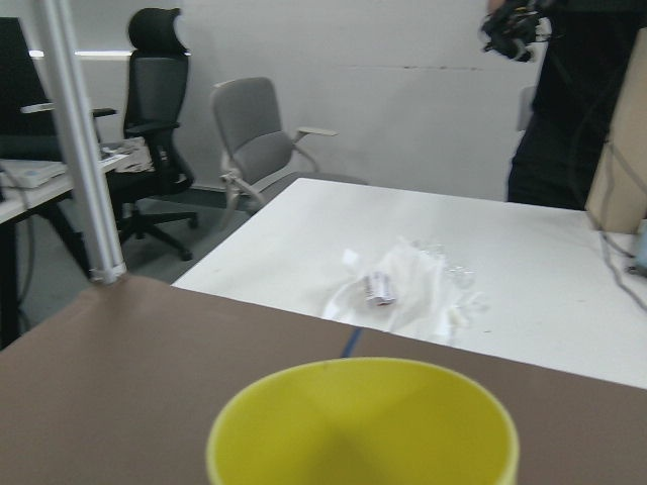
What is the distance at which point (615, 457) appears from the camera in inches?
18.13

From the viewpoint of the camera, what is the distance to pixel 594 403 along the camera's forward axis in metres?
0.526

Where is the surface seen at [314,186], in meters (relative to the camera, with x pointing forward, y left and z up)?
(1.205, 0.023, 0.151)

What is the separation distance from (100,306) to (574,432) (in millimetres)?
624

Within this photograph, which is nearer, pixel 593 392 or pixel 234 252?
pixel 593 392

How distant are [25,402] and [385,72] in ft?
7.010

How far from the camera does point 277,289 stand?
0.818 meters

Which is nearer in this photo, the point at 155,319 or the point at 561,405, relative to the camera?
the point at 561,405

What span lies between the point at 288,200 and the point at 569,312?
644mm

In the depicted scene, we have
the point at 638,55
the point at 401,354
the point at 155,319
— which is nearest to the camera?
the point at 401,354

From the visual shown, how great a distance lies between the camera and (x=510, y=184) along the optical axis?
1271mm

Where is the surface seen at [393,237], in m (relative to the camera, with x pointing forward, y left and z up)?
(0.978, -0.145, 0.015)

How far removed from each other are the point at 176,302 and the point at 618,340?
665 mm

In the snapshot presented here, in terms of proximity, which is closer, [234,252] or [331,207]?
[234,252]

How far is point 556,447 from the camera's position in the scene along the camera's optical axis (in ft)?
1.555

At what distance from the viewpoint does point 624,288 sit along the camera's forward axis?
0.824 meters

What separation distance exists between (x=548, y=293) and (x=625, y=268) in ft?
0.616

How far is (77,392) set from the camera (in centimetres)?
52.5

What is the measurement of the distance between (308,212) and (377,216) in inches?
6.16

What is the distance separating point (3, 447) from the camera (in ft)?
1.515

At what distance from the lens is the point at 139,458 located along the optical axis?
0.454 m

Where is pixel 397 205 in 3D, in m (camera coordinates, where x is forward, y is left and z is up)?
(1.109, -0.174, 0.093)

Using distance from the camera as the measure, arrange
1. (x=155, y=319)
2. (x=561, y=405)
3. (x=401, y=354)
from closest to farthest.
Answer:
(x=561, y=405) < (x=401, y=354) < (x=155, y=319)
